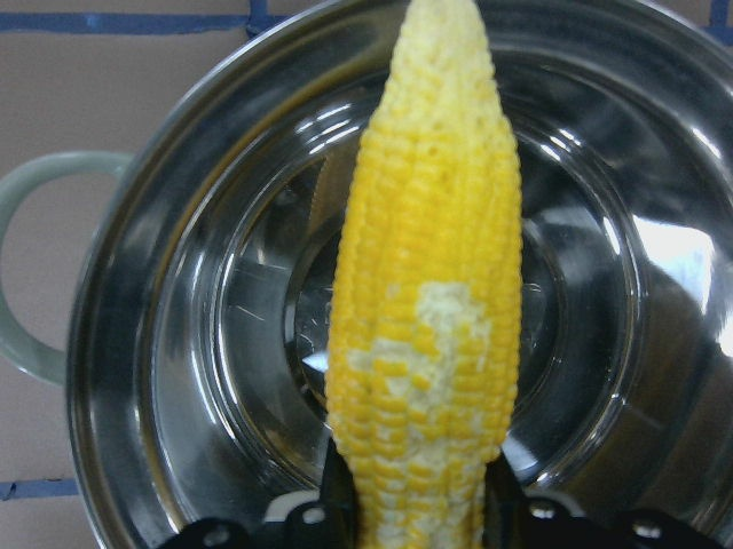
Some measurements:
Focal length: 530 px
What horizontal-and-vertical displacement aligns the gripper with the corn @ (424, 337)? -> right 0.0cm, then up 4.7cm
